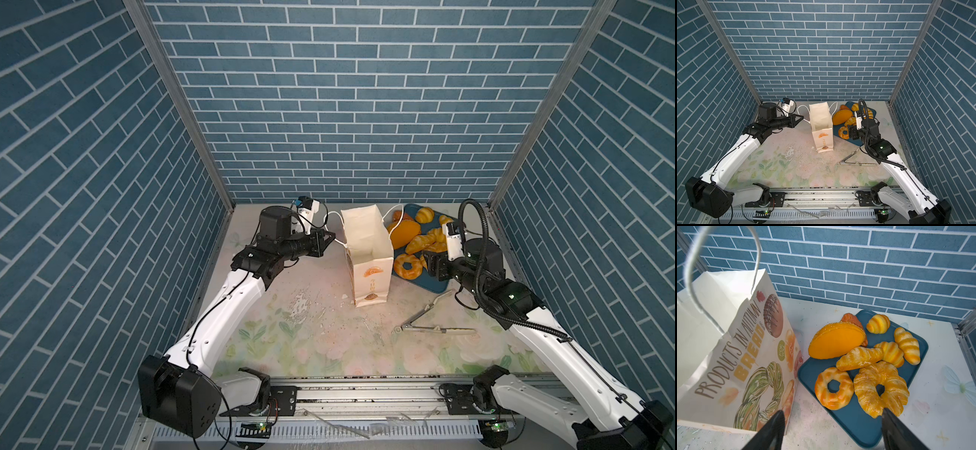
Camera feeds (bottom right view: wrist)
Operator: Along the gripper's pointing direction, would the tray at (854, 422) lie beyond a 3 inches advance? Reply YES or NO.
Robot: YES
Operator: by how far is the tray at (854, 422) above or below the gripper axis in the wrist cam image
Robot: Around 8.6 inches down, I think.
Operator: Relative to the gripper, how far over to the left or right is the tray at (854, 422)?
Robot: Something like 2.4 inches to the right.
